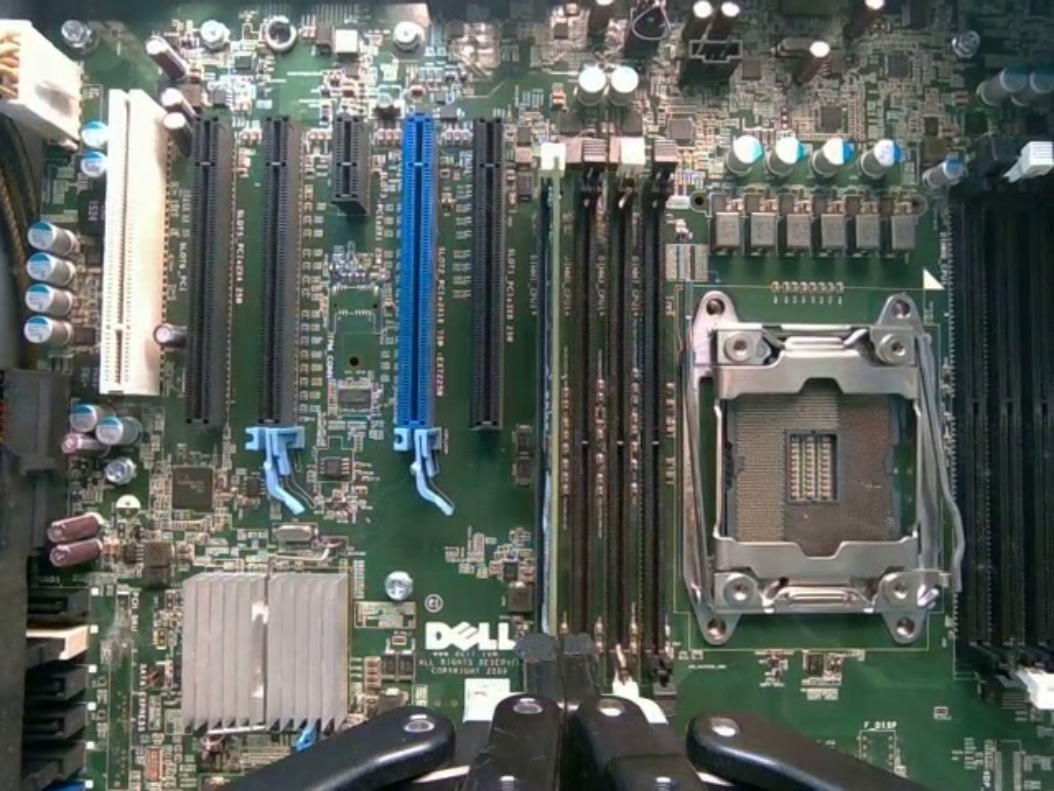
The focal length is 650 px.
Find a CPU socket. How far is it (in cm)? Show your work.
Location: (817, 493)
Opposite edges: (821, 325), (821, 613)
Span in pixels = 613 - 325 = 288 px
True span ≈ 8.4 cm
Distance from the camera = focal length × true span / span in pixels = 650 × 8.4 / 288 = 19.0 cm
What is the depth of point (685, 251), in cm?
19.5
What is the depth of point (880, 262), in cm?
19.5
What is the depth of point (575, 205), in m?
0.192
